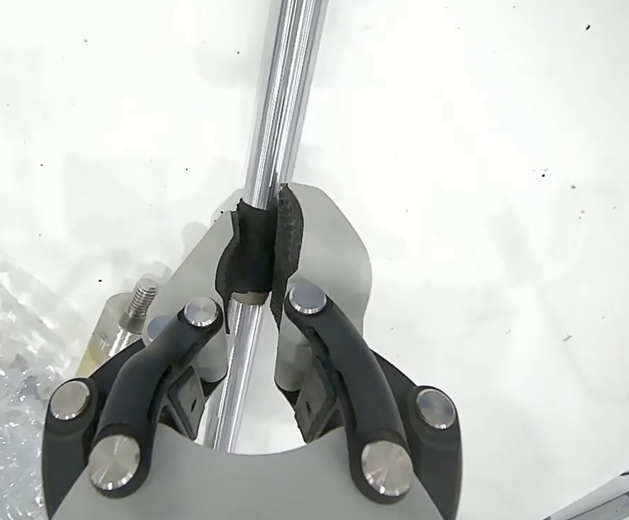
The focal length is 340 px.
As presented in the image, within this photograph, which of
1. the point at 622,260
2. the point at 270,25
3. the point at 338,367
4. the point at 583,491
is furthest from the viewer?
the point at 583,491

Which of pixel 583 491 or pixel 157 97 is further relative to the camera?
pixel 583 491

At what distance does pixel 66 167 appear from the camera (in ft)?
0.39

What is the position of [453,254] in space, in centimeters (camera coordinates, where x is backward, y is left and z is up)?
(-14.1, -5.3, 0.2)

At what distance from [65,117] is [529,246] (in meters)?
0.19

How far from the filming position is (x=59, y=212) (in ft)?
0.41

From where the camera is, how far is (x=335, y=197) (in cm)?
13.0

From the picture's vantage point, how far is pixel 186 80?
0.365ft

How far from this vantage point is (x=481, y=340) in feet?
0.51

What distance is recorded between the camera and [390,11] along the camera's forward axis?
0.11 m

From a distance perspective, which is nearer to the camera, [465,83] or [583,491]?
[465,83]

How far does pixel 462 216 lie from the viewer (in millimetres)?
135

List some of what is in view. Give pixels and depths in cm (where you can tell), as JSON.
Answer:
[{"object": "short threaded metal stud", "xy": [130, 317]}, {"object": "thin chrome rod", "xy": [298, 14], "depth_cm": 9.9}]

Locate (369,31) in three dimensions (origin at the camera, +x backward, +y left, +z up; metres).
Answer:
(-0.110, -0.018, 0.076)

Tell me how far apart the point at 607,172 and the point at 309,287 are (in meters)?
0.13

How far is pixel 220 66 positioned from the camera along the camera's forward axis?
11.0 cm

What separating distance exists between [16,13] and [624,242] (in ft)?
0.81

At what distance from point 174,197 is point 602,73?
16.1 centimetres
